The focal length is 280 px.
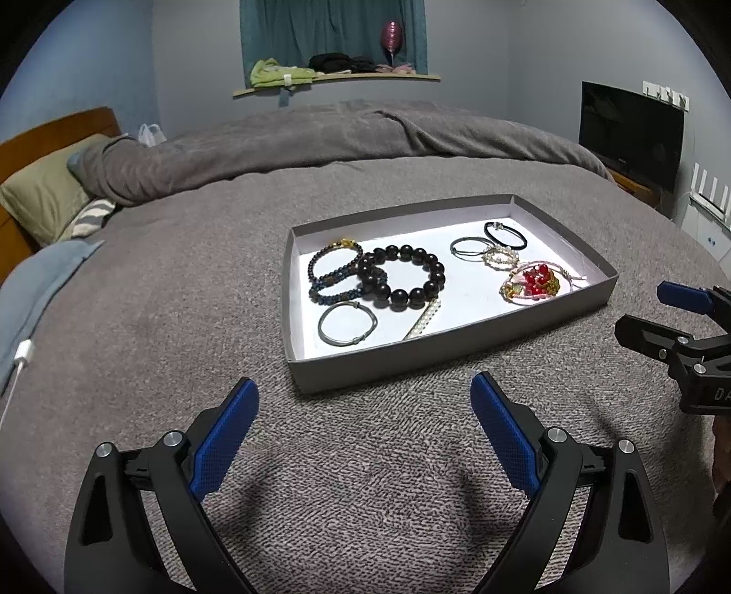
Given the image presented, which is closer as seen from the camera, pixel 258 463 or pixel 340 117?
pixel 258 463

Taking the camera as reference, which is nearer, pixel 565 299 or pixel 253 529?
pixel 253 529

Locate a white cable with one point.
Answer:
(21, 361)

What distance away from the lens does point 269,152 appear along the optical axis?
24.06 inches

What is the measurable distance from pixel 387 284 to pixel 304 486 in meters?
0.168

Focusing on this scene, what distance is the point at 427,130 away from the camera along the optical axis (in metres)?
0.615

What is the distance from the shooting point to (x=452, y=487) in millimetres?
116

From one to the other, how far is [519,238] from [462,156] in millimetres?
457

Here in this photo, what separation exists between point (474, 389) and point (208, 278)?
29.3 cm

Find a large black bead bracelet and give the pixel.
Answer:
[402, 277]

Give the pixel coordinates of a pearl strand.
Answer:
[423, 319]

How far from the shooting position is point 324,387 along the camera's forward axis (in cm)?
17.0

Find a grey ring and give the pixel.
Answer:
[471,247]

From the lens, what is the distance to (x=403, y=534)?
99 mm

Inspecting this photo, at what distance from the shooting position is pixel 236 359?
197 millimetres

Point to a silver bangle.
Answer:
[347, 324]

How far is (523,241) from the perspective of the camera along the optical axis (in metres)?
0.290

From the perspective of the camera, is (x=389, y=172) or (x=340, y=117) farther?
(x=340, y=117)

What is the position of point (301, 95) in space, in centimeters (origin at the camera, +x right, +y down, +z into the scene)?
(-48.2, -155.4, 166.4)

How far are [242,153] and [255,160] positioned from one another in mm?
49

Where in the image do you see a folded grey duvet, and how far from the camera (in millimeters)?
(320,137), 615 millimeters

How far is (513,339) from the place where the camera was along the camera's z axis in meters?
0.185

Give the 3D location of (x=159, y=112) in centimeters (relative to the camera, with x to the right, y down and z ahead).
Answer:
(-161.3, -148.1, 136.1)
